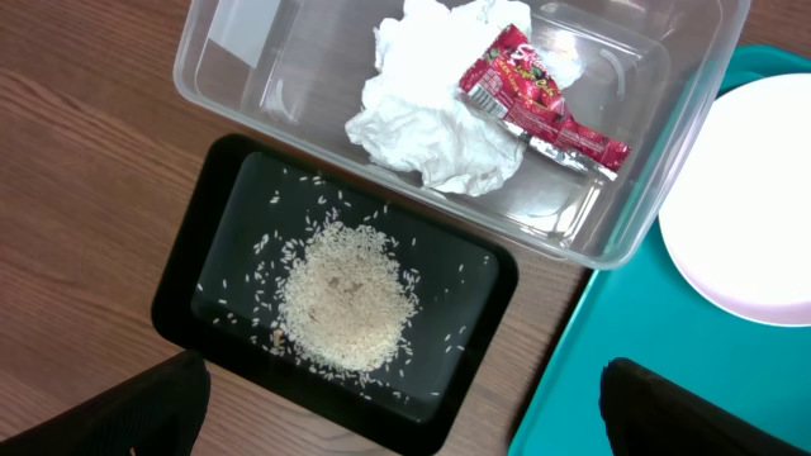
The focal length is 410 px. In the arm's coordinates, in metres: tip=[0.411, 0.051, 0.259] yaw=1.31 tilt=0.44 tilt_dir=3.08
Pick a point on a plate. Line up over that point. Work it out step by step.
Plate: pixel (736, 209)
Spot straight below the gripper: (435, 261)
Offset right in the image ≈ 0.240 m
Offset up in the image ≈ 0.046 m
Image right, in the arm's axes = (cos(yaw), sin(yaw)) = (cos(1.31), sin(1.31)) = (0.258, 0.966)
Image up, in the arm's axes = (-sin(yaw), cos(yaw)) = (-0.966, 0.258)
Move = offset right × image right + offset up × image up = 0.240 × (0.258, 0.966) + 0.046 × (-0.966, 0.258) = (0.017, 0.244) m
Target = tip + move = (0.411, 0.051) + (0.017, 0.244) = (0.428, 0.295) m
Distance to move = √(0.017² + 0.244²) = 0.245 m
Lined up before the move (within 0.02 m)? 0.245 ≥ 0.02, so no
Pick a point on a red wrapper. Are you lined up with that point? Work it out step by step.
Red wrapper: pixel (508, 84)
Spot straight below the gripper: (435, 261)
Offset right in the image ≈ 0.057 m
Offset up in the image ≈ 0.140 m
Image right, in the arm's axes = (cos(yaw), sin(yaw)) = (cos(1.31), sin(1.31)) = (0.258, 0.966)
Image up, in the arm's axes = (-sin(yaw), cos(yaw)) = (-0.966, 0.258)
Move = offset right × image right + offset up × image up = 0.057 × (0.258, 0.966) + 0.140 × (-0.966, 0.258) = (-0.121, 0.091) m
Target = tip + move = (0.411, 0.051) + (-0.121, 0.091) = (0.290, 0.142) m
Distance to move = √((-0.121)² + 0.091²) = 0.151 m
Lined up (within 0.02 m)? 0.151 ≥ 0.02, so no
